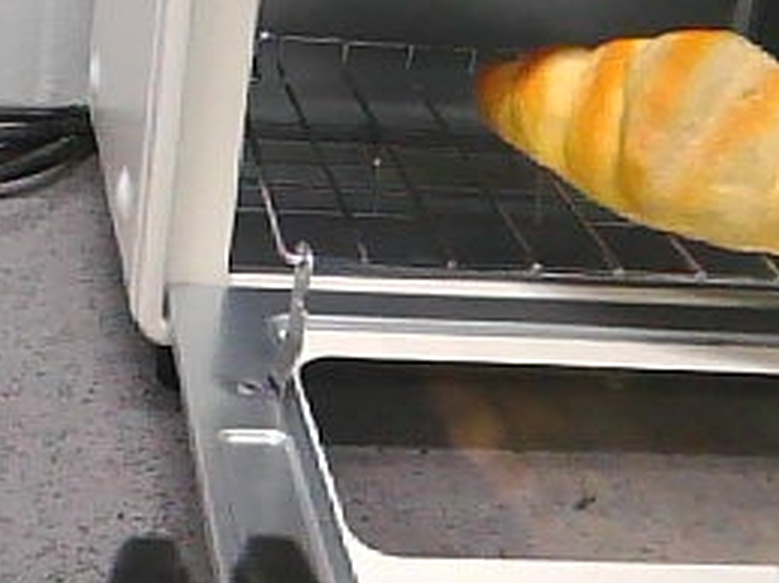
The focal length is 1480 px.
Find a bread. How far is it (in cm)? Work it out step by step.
Location: (717, 142)
Edge pixels: (725, 244), (776, 64)
Apparent span = √((776 − 725)² + (244 − 64)²) = 187 px
Real span ≈ 5.2 cm
Depth = focal length × real span ÷ apparent span = 1480 × 5.2 ÷ 187 = 41.2 cm
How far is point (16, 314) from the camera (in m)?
0.499
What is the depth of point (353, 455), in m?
0.436
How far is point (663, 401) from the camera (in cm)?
48.5
